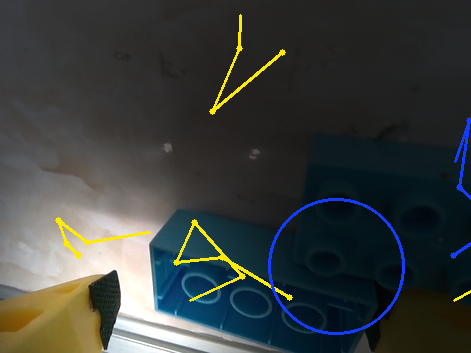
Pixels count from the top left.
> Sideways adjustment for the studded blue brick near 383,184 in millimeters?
33 millimeters right.
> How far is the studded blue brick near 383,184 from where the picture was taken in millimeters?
Approximately 66 millimeters.
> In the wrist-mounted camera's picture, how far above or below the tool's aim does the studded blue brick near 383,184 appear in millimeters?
43 millimeters up.
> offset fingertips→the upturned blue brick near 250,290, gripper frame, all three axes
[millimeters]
4 millimeters right, 2 millimeters down, 1 millimeter forward.
